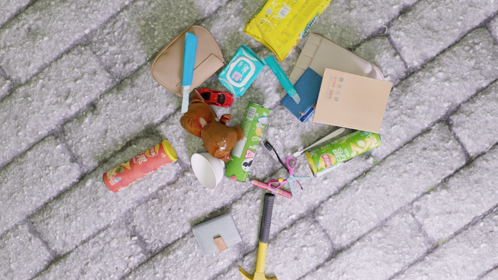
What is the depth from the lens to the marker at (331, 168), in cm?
109.2
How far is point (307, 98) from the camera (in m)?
1.00
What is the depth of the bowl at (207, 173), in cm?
106.1
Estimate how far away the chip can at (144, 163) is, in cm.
106.6
